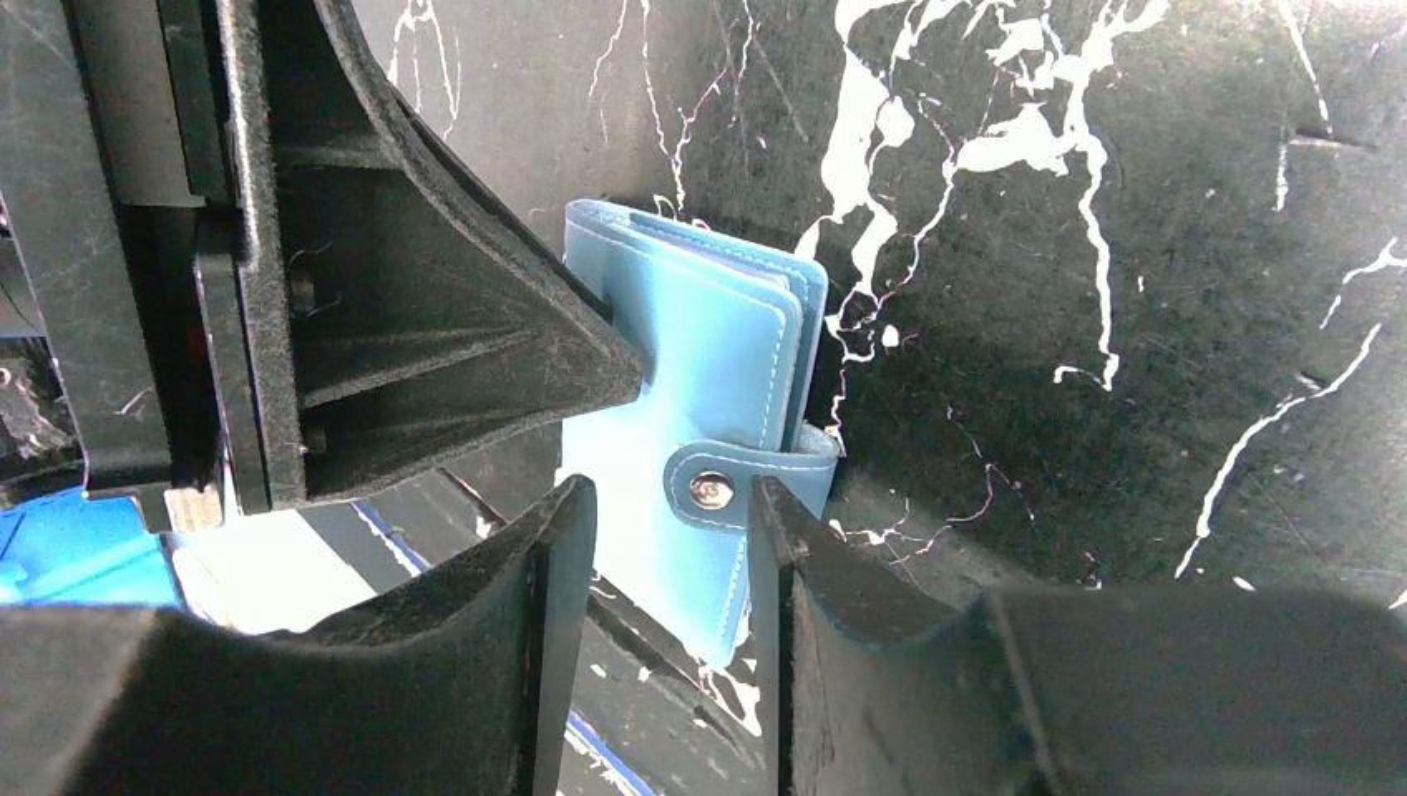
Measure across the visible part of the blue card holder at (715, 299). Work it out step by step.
Actual span ~ 11.2 cm
Edge pixels: (696, 653), (704, 229)
Span in pixels = sqrt((704 - 696)**2 + (653 - 229)**2) = 424 px
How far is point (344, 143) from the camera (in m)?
0.105
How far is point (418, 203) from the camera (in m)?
0.121
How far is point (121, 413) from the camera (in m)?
0.101
